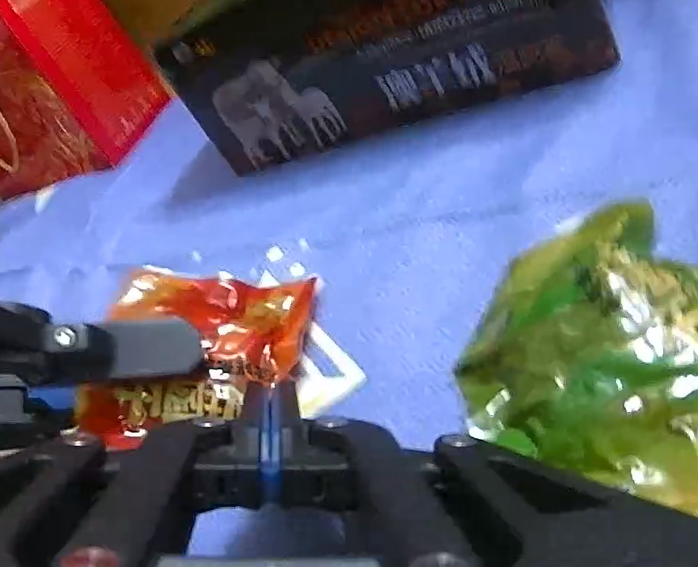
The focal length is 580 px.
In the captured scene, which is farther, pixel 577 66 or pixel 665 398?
pixel 577 66

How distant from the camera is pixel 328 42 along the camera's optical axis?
236 millimetres

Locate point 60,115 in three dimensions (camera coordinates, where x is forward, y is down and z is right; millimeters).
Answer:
(435, -141, -240)

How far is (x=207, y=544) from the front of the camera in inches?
5.89

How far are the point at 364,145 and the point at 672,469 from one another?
0.201m

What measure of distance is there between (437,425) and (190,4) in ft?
1.505

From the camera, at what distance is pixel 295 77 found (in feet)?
0.832

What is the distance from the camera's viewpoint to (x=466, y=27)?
0.213 m

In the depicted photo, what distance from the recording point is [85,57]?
0.430 m

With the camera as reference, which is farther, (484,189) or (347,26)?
(347,26)

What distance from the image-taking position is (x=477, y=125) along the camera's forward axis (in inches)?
8.89

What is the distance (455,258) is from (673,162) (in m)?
0.074

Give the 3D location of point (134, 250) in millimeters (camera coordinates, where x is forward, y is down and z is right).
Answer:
(305, -18, -116)

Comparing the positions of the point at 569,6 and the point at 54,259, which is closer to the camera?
the point at 569,6

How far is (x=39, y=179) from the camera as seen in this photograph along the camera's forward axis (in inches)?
20.37

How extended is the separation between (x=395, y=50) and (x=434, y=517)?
0.668 ft

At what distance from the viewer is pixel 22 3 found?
0.375 meters

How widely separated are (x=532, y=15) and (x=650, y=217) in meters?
0.105

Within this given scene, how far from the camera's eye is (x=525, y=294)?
14.6 cm

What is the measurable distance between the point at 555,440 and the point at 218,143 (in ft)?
0.789

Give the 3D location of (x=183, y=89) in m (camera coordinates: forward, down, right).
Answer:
(0.278, -0.099, -0.083)

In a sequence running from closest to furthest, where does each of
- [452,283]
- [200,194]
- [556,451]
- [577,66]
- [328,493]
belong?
1. [328,493]
2. [556,451]
3. [452,283]
4. [577,66]
5. [200,194]

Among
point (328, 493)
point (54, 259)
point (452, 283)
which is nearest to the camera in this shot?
point (328, 493)
